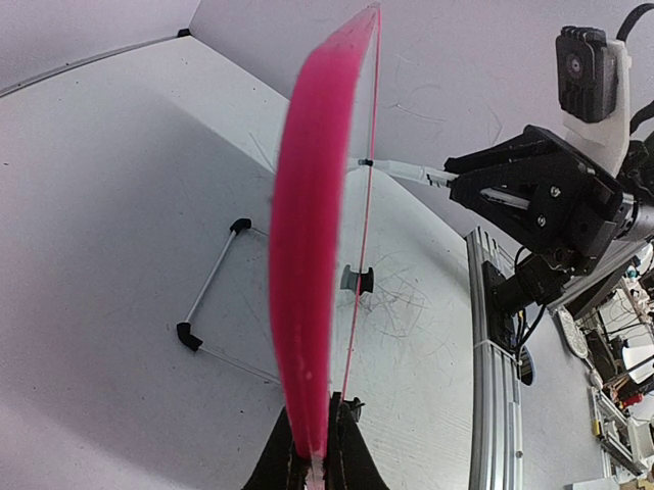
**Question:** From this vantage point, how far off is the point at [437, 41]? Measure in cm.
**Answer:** 51.6 cm

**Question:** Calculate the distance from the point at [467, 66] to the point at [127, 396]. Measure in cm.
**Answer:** 66.2 cm

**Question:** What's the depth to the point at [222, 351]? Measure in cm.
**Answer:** 27.6 cm

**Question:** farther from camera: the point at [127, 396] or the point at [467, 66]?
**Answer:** the point at [467, 66]

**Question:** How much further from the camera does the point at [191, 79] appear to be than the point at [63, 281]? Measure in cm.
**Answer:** 27.3 cm

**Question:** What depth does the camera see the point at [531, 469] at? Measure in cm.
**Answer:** 37.1 cm

